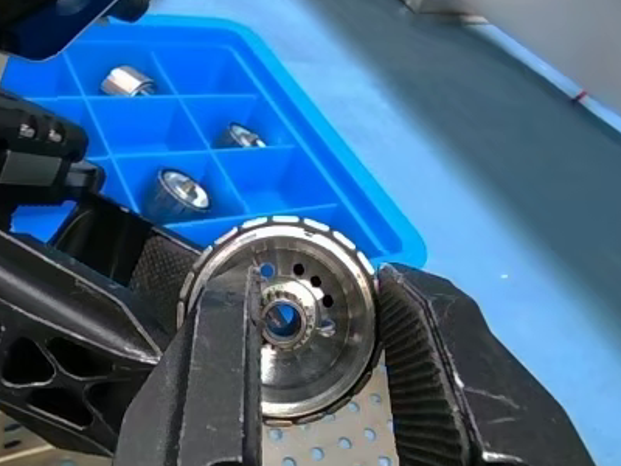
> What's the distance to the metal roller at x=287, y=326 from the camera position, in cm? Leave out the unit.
10.3
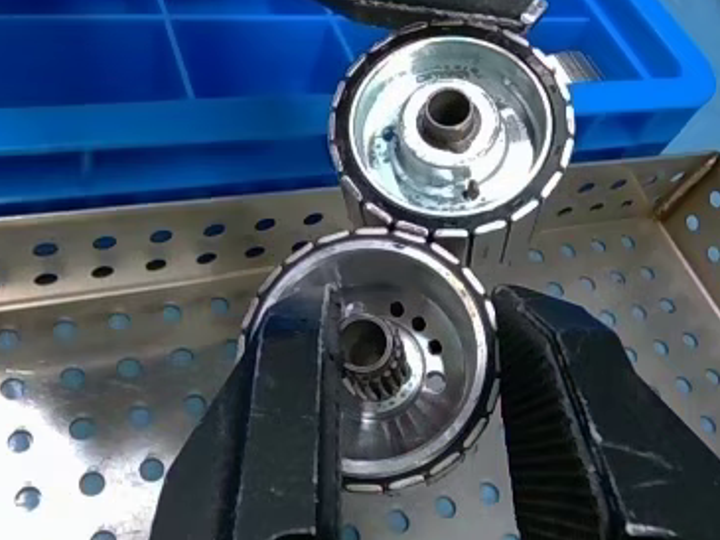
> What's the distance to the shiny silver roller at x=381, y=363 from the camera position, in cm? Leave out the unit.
9.4
